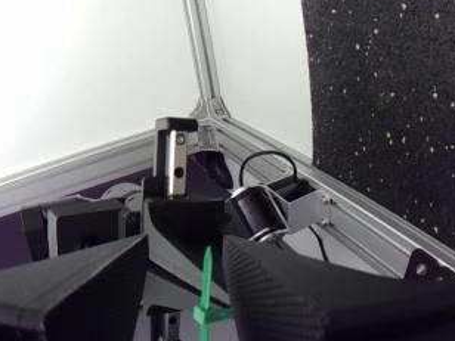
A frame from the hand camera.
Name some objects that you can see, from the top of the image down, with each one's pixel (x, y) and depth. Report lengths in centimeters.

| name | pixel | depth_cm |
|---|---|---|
| black plastic bracket | [163, 126] | 19.8 |
| black cylindrical motor | [256, 207] | 44.7 |

